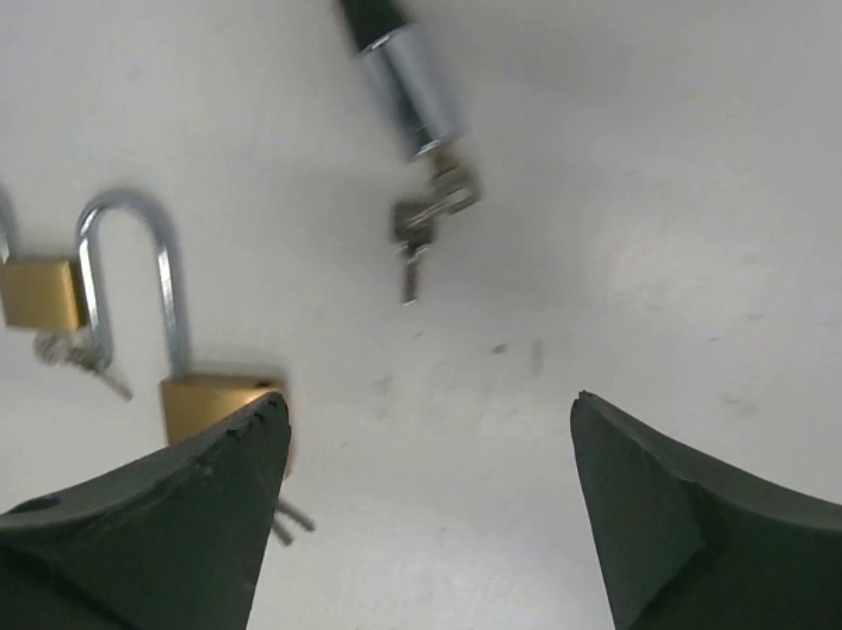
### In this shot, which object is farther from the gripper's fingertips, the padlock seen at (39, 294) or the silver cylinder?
the padlock

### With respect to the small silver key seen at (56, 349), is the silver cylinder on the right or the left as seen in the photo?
right

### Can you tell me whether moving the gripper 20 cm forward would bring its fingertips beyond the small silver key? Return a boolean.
true

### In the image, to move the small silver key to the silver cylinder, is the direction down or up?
up

